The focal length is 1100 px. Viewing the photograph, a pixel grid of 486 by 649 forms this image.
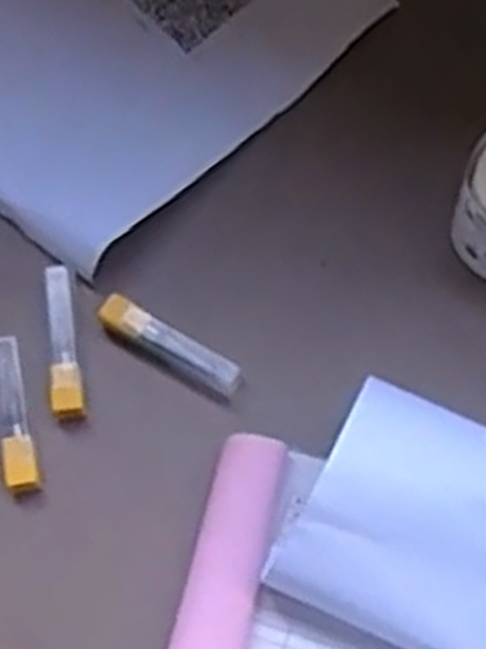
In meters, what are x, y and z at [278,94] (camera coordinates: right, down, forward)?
(0.023, -0.141, 0.703)

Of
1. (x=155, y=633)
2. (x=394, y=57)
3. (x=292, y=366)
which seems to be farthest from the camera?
(x=394, y=57)

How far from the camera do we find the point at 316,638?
567mm

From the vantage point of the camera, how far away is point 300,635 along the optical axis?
0.566m

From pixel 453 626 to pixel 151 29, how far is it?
0.418 metres

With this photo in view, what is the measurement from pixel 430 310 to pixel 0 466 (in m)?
0.262

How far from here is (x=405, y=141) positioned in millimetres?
689

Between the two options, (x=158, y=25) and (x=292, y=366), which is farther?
(x=158, y=25)

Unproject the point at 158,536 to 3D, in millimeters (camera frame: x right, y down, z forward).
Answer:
(-47, 117, 604)

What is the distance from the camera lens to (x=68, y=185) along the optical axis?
0.668 metres

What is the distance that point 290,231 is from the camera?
670 millimetres

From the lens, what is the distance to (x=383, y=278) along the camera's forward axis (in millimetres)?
661

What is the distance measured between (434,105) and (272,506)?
0.904 feet

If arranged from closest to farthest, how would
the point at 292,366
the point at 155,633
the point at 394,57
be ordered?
1. the point at 155,633
2. the point at 292,366
3. the point at 394,57

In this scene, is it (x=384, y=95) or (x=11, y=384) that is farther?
(x=384, y=95)

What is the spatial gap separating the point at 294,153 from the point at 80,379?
195 millimetres

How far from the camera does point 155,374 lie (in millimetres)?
633

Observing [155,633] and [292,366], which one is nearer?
[155,633]

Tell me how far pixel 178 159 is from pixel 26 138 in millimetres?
89

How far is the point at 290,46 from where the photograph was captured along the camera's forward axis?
2.362 feet

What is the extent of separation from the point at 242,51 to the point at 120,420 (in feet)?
0.837

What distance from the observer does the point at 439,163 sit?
0.677 metres

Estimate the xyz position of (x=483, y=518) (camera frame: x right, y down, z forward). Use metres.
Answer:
(0.120, 0.096, 0.532)
